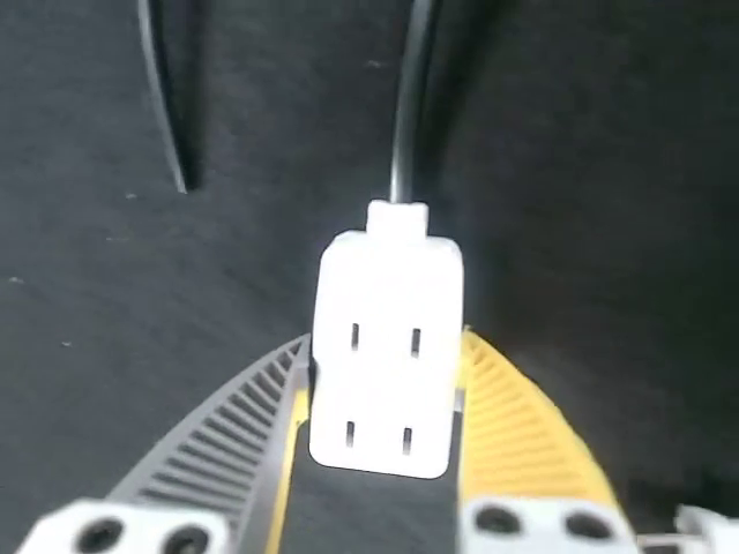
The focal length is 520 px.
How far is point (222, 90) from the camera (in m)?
0.111
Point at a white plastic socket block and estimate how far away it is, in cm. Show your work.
Pixel: (390, 279)
Endpoints: (373, 471), (399, 204)
Apparent size = √((399 − 373)² + (471 − 204)²) = 268 px
Real size ≈ 5.4 cm
Depth = focal length × real size / apparent size = 520 × 5.4 / 268 = 10.5 cm
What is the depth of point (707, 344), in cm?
11.0
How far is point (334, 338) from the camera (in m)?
0.104
